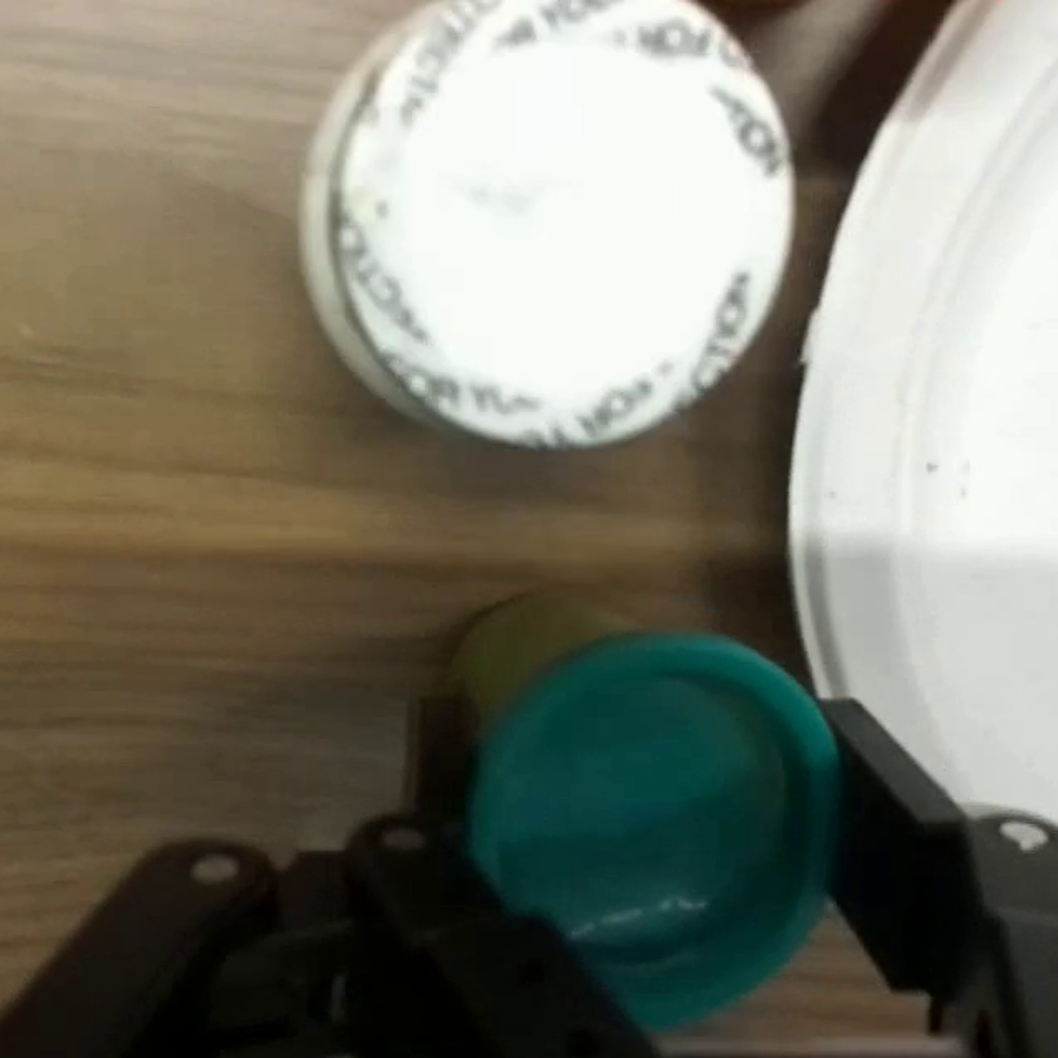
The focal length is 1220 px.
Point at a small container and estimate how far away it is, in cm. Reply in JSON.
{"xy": [651, 819], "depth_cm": 15.5}
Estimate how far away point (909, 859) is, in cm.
13.4
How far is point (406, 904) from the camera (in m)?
0.112
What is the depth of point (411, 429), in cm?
19.0
